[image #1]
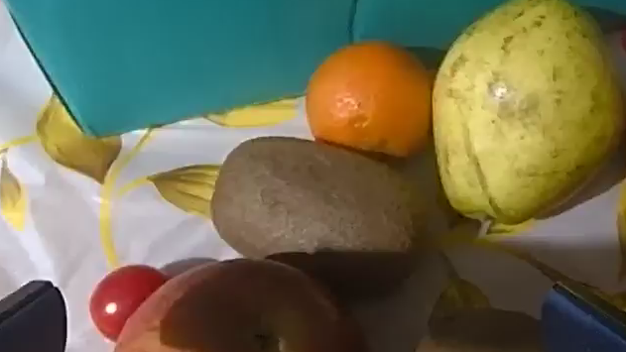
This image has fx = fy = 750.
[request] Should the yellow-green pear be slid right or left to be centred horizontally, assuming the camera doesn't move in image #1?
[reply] left
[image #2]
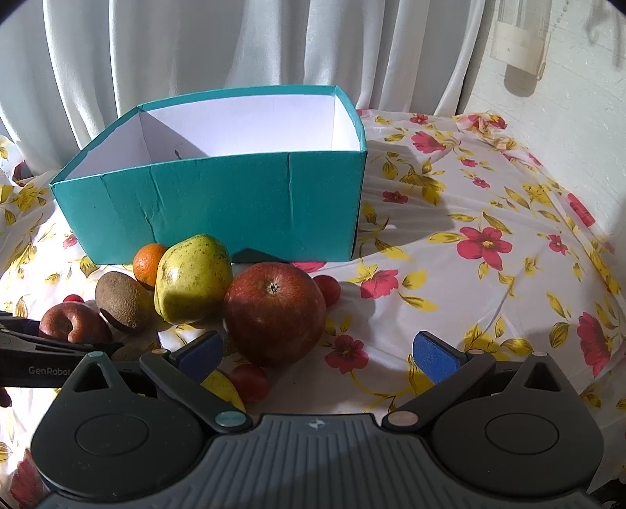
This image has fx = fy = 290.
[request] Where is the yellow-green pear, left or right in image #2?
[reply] left
